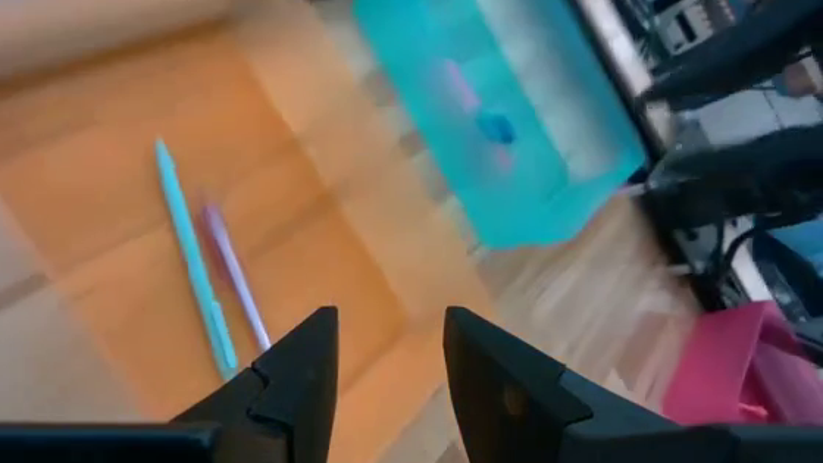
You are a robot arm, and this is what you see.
### Check whether the teal pen at 194,274 lies right of the TCP.
no

### Please tell me the depth of the purple pen at 235,278 as seen from the camera. (in cm) No need to be exact. Write numbers in words.
twenty-seven centimetres

### Before grasping the purple pen at 235,278, does the gripper need to go left?
yes

### Forward gap along the tool axis between gripper tips and the teal pen at 194,274? (in cm) No need to be exact. Write numbers in words.
fourteen centimetres

